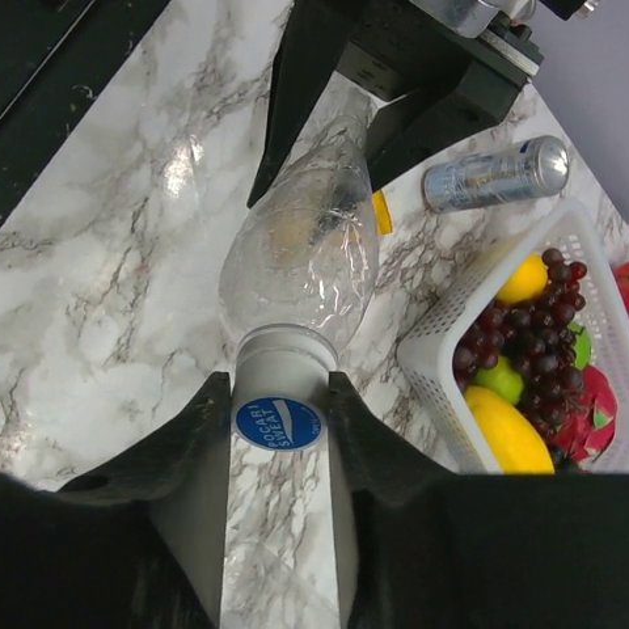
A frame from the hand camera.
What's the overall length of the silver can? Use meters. 0.14 metres
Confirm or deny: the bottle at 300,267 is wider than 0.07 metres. no
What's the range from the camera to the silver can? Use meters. 0.43 metres
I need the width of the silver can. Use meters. 0.05 metres
